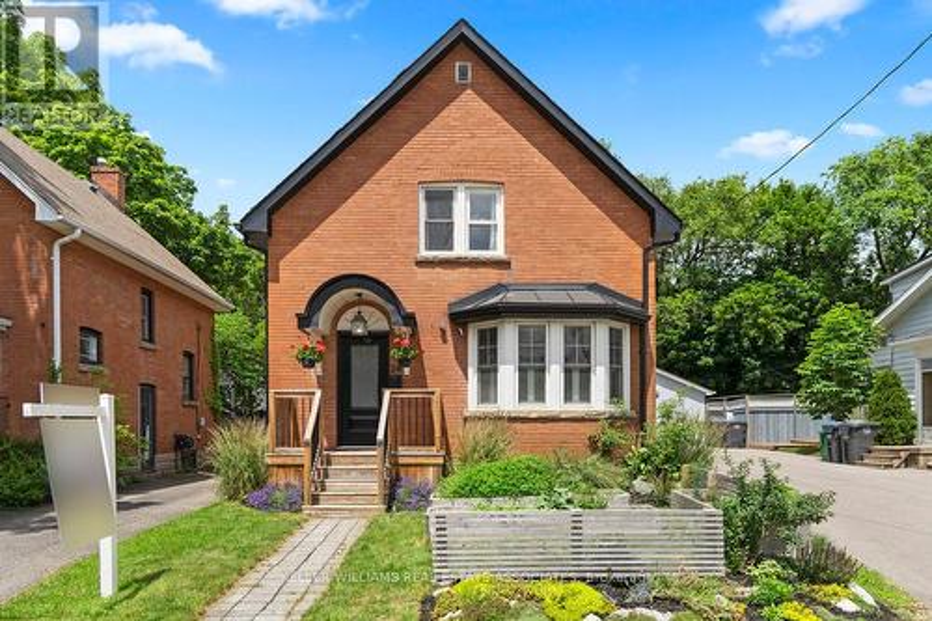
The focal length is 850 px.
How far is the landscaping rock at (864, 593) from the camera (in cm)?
848.4
